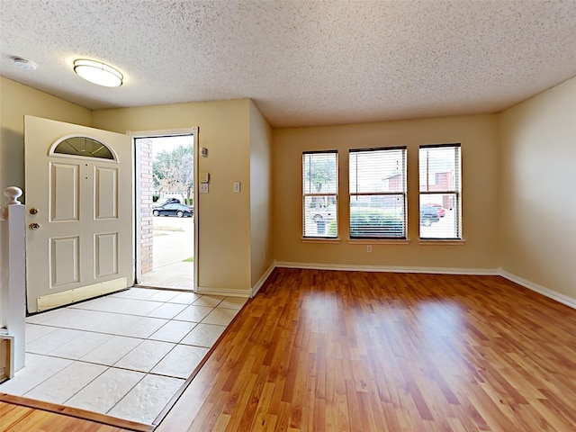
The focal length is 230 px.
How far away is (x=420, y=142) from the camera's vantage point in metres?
3.81

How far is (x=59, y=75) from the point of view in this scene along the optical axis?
95.1 inches

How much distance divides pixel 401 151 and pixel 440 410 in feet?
11.6

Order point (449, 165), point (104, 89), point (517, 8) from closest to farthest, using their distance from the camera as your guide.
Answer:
1. point (517, 8)
2. point (104, 89)
3. point (449, 165)

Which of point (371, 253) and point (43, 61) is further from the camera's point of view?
point (371, 253)

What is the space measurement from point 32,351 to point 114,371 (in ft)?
2.67

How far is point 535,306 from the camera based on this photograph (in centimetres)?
261

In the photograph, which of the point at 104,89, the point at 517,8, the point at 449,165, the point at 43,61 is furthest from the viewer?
the point at 449,165

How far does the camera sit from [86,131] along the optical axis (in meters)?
2.84

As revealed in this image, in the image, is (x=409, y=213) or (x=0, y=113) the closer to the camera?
(x=0, y=113)

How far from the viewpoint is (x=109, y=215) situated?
303 cm

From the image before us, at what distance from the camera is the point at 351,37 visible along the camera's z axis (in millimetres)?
1872

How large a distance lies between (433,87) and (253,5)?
2.30 meters

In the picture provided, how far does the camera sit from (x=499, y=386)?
1.47 metres

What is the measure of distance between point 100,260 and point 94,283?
0.91 ft

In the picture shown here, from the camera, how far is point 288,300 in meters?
2.87

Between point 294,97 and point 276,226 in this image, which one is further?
point 276,226

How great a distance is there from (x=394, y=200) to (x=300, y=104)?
222cm

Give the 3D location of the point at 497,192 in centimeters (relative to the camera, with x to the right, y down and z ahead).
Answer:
(332, -38, 366)

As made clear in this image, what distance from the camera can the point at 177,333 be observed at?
2.12 meters

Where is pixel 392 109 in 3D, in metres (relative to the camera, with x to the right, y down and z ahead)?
(1.53, -1.56, 3.37)

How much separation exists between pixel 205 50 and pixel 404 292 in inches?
138

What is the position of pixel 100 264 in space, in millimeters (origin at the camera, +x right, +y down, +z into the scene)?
(-2391, 614, 2939)
